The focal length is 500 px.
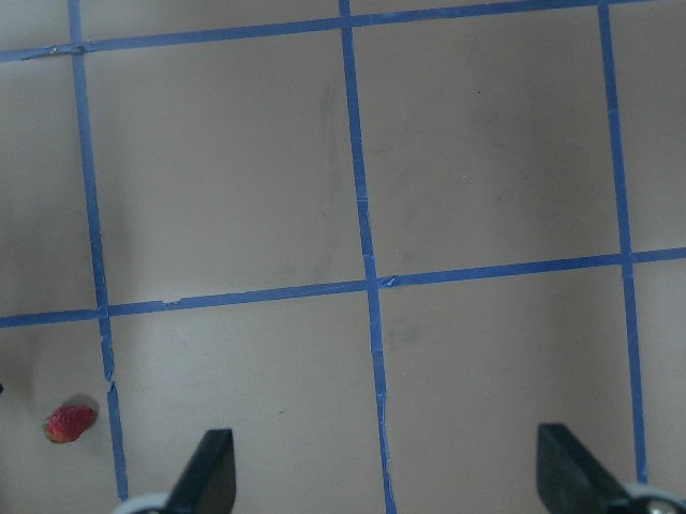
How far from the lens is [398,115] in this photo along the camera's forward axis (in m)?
0.447

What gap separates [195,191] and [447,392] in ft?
0.959

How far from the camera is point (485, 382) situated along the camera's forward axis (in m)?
0.456

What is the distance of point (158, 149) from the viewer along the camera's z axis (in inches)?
17.46

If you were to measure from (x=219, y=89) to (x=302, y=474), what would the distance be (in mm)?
357

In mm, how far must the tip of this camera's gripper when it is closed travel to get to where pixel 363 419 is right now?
307

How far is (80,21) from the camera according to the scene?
0.439m

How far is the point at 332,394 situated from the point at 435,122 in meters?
0.264

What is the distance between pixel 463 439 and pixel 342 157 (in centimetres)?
28.0

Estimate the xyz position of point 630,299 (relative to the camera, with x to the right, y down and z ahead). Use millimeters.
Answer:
(263, 37, 456)

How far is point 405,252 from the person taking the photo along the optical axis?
0.451 meters

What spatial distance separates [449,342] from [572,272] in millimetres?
129

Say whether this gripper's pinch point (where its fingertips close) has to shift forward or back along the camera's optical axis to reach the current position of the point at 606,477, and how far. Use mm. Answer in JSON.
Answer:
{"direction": "back", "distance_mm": 46}

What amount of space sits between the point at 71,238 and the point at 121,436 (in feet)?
0.606

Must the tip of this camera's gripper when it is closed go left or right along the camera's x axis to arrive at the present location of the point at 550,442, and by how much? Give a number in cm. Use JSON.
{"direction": "right", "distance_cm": 4.4}

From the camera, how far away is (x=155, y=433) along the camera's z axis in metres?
0.451

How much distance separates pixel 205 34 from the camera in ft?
1.447

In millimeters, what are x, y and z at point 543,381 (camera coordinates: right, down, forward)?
(183, 113, 457)

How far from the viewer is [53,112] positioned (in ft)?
1.446

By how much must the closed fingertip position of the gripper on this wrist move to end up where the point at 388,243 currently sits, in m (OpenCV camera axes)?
(0.028, -0.072, 0.290)

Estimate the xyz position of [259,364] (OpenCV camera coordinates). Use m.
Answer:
(-0.077, 0.096, 0.451)

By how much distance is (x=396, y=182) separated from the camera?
1.472 ft
